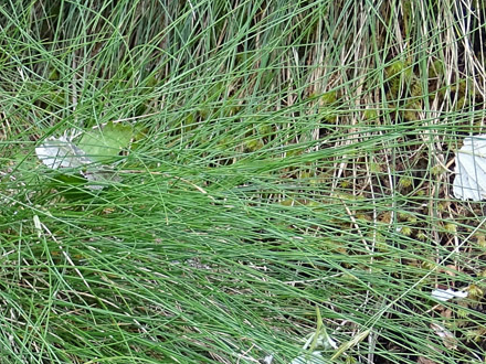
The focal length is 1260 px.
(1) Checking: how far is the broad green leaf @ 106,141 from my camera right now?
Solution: That's 40.1 in.
